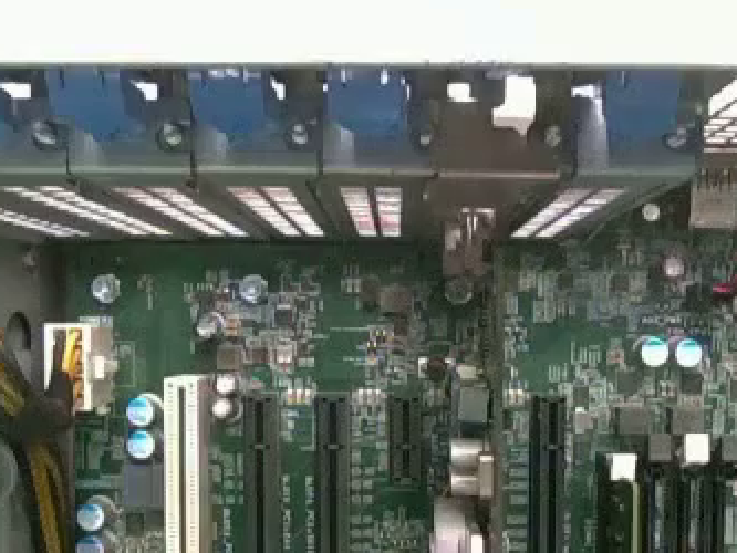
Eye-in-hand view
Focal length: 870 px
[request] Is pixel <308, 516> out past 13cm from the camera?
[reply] yes
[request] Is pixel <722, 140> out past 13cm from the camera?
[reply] yes
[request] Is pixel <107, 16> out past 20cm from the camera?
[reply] no
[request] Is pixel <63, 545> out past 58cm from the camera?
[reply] no
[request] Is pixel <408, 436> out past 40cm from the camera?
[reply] no
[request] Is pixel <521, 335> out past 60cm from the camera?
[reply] no
